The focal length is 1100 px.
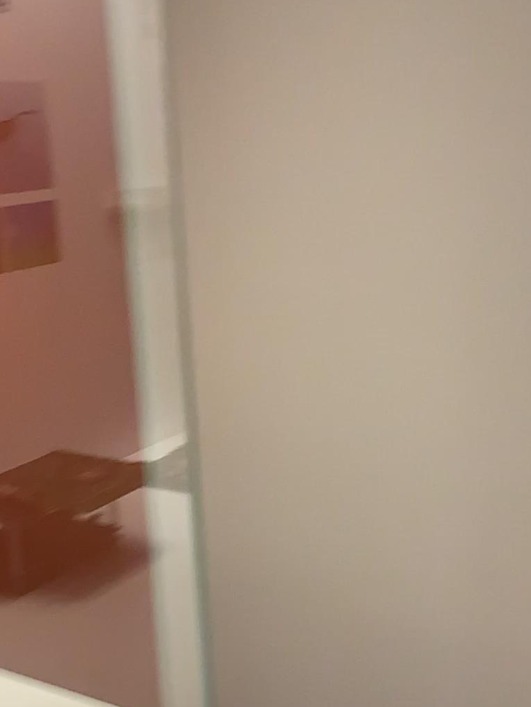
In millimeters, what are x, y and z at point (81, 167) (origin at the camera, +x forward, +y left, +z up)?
(1624, 275, 279)

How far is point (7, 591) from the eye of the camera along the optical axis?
1.30 m

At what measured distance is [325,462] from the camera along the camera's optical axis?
5.42ft

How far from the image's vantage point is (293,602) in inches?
68.2

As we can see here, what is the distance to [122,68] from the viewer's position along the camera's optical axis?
1235 millimetres

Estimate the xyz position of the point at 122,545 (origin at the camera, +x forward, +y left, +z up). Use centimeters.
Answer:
(138, 18, -24)

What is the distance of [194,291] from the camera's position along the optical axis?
5.48 ft

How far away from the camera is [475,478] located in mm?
1523

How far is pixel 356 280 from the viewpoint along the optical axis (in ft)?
5.11

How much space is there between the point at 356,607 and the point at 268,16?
88 centimetres

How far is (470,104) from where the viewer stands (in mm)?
1418

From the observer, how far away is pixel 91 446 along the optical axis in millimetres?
1701

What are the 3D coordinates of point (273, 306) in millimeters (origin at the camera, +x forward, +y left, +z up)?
(1640, -11, 70)
